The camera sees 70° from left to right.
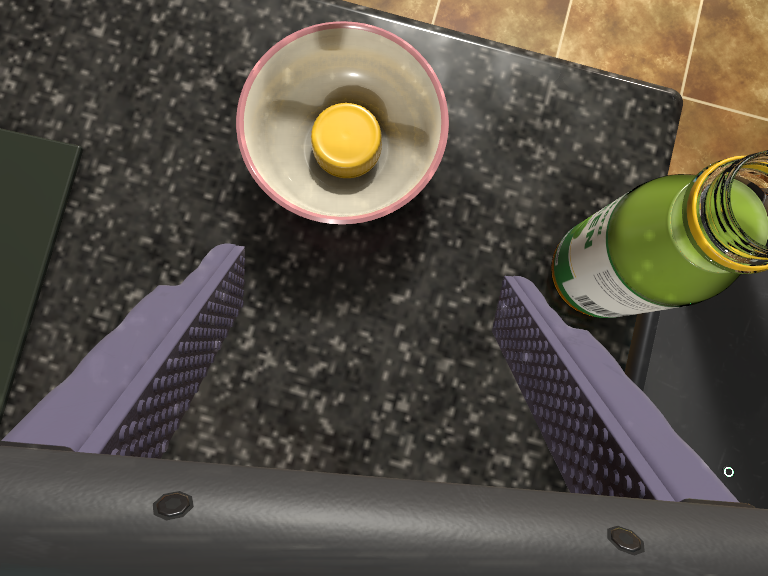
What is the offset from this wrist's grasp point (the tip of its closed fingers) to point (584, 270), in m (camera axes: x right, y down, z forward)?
(0.102, -0.009, 0.059)

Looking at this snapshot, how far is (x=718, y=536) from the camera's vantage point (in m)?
0.07

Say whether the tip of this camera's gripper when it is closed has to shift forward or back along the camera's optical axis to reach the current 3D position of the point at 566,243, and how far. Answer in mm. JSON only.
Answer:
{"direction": "forward", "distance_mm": 87}

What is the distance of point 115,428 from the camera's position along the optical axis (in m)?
0.10

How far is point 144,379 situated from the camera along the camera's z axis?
112 mm

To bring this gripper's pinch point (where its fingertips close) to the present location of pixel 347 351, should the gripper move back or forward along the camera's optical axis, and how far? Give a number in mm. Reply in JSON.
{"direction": "forward", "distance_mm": 106}

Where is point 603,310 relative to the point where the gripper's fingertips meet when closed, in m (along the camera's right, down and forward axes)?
(0.118, 0.011, 0.075)

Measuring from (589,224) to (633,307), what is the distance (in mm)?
45

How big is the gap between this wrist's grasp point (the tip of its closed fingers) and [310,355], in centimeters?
11.8

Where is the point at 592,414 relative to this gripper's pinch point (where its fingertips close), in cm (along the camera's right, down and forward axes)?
(5.2, 2.8, -8.3)

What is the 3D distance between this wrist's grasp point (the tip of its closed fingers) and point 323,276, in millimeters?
115

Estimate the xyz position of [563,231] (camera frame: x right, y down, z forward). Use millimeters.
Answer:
(106, -34, 325)

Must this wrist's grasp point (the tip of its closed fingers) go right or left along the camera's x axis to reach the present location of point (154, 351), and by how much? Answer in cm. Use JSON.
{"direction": "left", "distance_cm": 4.7}

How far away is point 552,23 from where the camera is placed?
51.97 inches

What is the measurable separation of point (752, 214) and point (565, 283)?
0.332 feet

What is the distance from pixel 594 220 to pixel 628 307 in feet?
0.14

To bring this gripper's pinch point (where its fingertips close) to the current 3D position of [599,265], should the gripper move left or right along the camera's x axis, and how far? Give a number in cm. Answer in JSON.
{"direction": "right", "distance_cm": 10.2}

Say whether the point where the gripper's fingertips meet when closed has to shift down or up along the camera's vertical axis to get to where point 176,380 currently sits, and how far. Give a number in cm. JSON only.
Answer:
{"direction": "down", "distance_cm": 2.1}

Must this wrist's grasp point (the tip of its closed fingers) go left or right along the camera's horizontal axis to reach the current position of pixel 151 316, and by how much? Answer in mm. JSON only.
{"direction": "left", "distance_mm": 54}

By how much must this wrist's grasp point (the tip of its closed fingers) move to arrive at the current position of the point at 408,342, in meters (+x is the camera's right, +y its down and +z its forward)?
(0.018, 0.031, 0.107)
